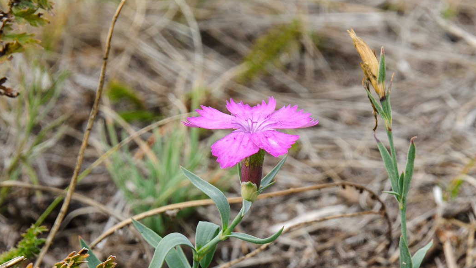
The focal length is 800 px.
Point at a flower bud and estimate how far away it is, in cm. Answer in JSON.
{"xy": [369, 64], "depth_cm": 21.7}
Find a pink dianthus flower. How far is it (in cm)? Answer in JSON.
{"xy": [250, 128], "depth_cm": 21.6}
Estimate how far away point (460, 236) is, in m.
0.336
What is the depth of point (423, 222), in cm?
35.0
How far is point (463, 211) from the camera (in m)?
0.350
